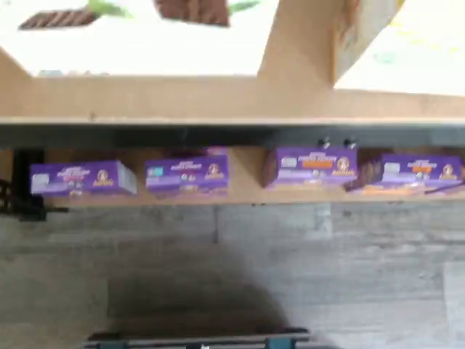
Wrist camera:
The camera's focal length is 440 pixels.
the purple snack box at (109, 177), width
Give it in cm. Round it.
5 centimeters

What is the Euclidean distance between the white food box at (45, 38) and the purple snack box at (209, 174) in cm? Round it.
52 centimeters

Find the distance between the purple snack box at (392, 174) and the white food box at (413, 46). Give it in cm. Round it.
57 centimeters

